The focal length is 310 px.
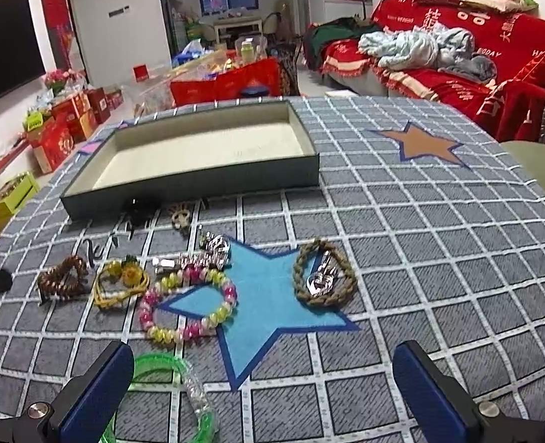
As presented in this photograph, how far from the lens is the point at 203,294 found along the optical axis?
0.22 metres

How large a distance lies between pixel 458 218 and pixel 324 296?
17.3 cm

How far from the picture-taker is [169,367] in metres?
0.17

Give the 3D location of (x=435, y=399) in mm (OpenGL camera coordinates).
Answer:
(47, -48, -67)

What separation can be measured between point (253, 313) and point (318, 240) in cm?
7.9

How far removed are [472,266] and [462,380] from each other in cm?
10.7

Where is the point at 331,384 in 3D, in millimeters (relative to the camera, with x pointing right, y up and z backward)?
(35, -93, -157)

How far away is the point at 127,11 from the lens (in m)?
3.52

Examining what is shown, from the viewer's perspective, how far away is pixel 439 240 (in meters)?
0.24

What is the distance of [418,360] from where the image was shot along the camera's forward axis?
0.08 meters

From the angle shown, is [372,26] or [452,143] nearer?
[452,143]

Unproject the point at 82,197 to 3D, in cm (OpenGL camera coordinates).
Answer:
(-20.8, 3.2, -29.4)

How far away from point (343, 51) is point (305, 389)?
2436 millimetres

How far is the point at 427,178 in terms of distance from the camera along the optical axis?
0.33 m

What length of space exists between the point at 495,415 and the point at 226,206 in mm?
277

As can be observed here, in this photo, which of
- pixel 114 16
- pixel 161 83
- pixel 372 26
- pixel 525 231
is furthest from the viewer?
pixel 114 16

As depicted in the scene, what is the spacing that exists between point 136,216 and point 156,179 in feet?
0.15

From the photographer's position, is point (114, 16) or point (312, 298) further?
point (114, 16)

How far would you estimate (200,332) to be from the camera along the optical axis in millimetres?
184

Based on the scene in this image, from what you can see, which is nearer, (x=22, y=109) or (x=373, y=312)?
(x=373, y=312)

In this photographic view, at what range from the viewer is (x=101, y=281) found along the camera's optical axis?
23.2cm

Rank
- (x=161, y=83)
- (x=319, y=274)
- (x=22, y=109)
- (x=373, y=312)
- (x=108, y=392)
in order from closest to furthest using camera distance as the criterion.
(x=108, y=392)
(x=373, y=312)
(x=319, y=274)
(x=161, y=83)
(x=22, y=109)

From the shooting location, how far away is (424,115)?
0.51m
